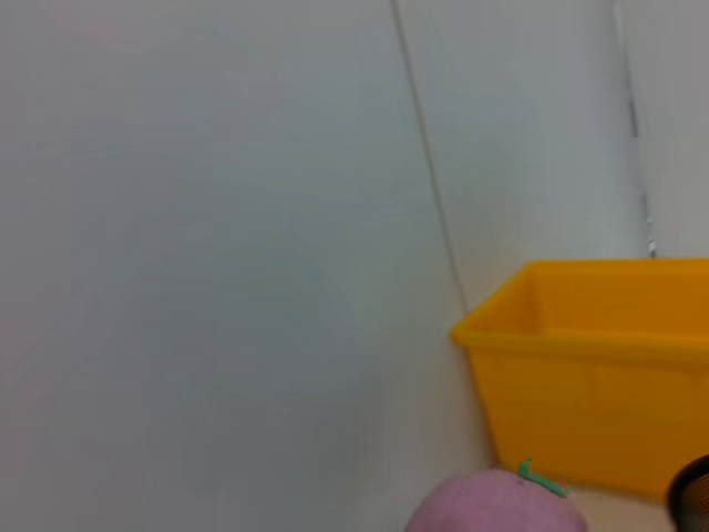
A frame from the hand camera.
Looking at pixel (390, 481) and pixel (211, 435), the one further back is pixel (390, 481).
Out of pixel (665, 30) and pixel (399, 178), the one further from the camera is pixel (665, 30).
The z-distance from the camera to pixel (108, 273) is 0.275 metres.
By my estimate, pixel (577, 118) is 0.650 metres from the camera.
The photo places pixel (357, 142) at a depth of 0.399 metres.
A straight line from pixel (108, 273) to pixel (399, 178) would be 0.212 metres long.
